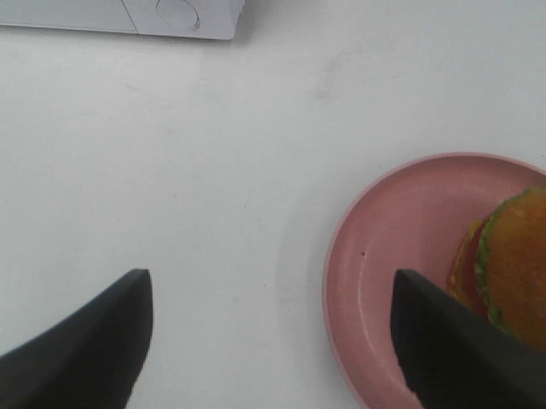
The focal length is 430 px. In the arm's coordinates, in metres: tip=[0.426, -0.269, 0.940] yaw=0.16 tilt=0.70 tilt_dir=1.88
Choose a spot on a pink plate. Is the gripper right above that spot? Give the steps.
Pink plate: at (392, 256)
Spot straight below the gripper: (299, 320)
Offset right in the picture ≈ 0.071 m
Offset up in the picture ≈ 0.045 m
Picture right, in the arm's axes = (cos(yaw), sin(yaw)) = (cos(0.16), sin(0.16)) = (0.987, 0.159)
Picture up, in the arm's axes = (-sin(yaw), cos(yaw)) = (-0.159, 0.987)
Move = offset right * picture right + offset up * picture up = 0.071 * (0.987, 0.159) + 0.045 * (-0.159, 0.987) = (0.063, 0.056) m
Goal = tip + move = (0.426, -0.269) + (0.063, 0.056) = (0.489, -0.213) m
Length of the move = sqrt(0.063^2 + 0.056^2) = 0.084 m
Lined up (within 0.02 m)? 0.084 >= 0.02, so no
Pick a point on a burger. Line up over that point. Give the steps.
Burger: at (512, 260)
Spot straight below the gripper: (299, 320)
Offset right in the picture ≈ 0.121 m
Offset up in the picture ≈ 0.030 m
Picture right, in the arm's axes = (cos(yaw), sin(yaw)) = (cos(0.16), sin(0.16)) = (0.987, 0.159)
Picture up, in the arm's axes = (-sin(yaw), cos(yaw)) = (-0.159, 0.987)
Move = offset right * picture right + offset up * picture up = 0.121 * (0.987, 0.159) + 0.030 * (-0.159, 0.987) = (0.115, 0.049) m
Goal = tip + move = (0.426, -0.269) + (0.115, 0.049) = (0.541, -0.220) m
Length of the move = sqrt(0.115^2 + 0.049^2) = 0.125 m
Lined up before moving (within 0.02 m)? 0.125 >= 0.02, so no
